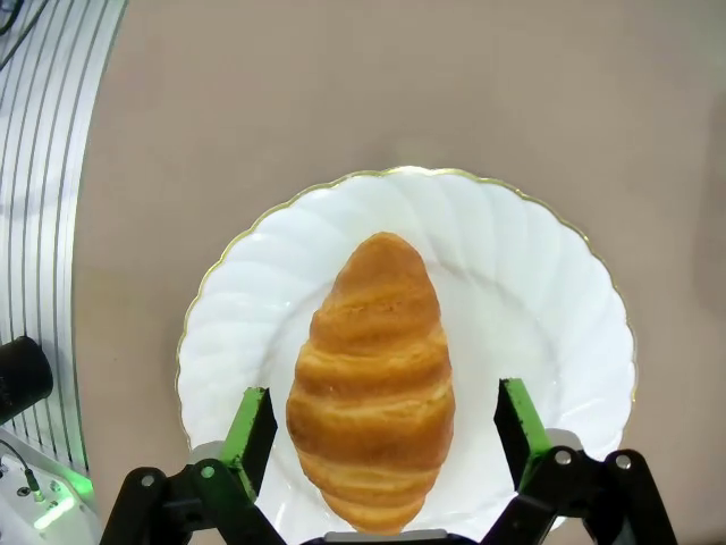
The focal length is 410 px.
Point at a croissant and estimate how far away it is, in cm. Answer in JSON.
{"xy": [371, 394], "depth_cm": 14.2}
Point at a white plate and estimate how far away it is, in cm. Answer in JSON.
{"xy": [533, 311], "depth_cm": 17.0}
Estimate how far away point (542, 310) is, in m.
0.169
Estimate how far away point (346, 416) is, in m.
0.143
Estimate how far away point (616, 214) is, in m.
0.164
